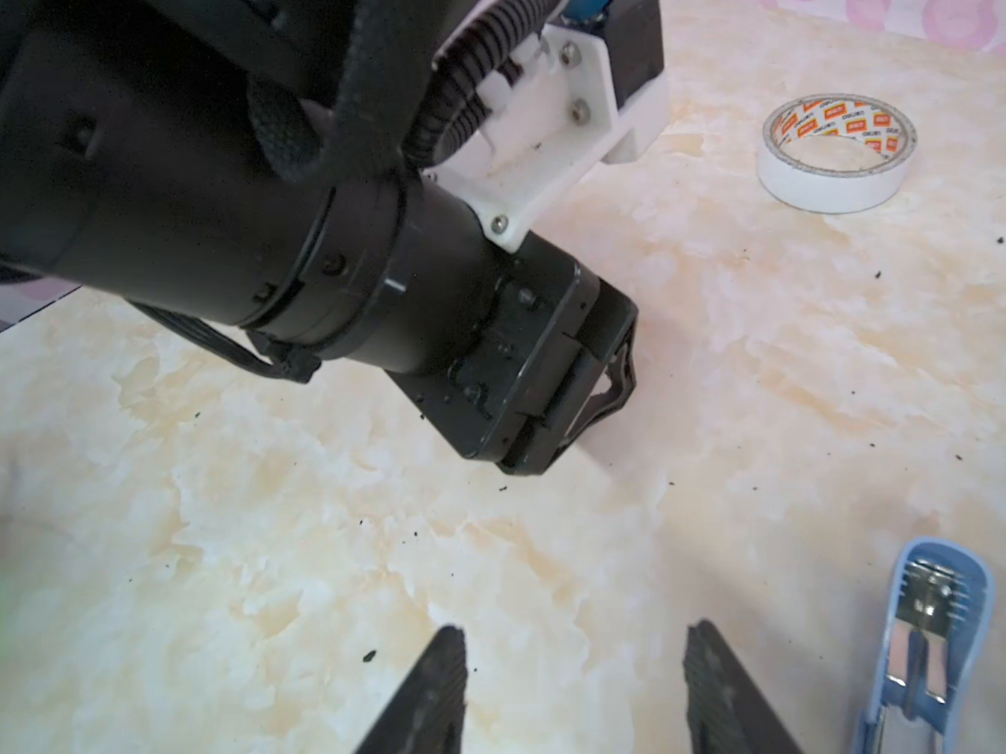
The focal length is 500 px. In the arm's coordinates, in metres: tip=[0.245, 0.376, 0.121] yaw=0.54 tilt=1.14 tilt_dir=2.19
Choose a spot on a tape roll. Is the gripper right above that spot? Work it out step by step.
Tape roll: at (857, 117)
Where the gripper would land: (616, 717)
Offset right in the image ≈ 0.187 m
Offset up in the image ≈ 0.317 m
Image right, in the arm's axes = (cos(yaw), sin(yaw)) = (cos(0.54), sin(0.54)) = (0.858, 0.514)
Image up, in the arm's axes = (-sin(yaw), cos(yaw)) = (-0.514, 0.858)
Move = offset right · image right + offset up · image up = 0.187 · (0.858, 0.514) + 0.317 · (-0.514, 0.858) = (-0.002, 0.368) m
Goal = tip + move = (0.245, 0.376) + (-0.002, 0.368) = (0.243, 0.744) m
Length of the move = √((-0.002)² + 0.368²) = 0.368 m
Lined up (within 0.02 m)? 0.368 ≥ 0.02, so no
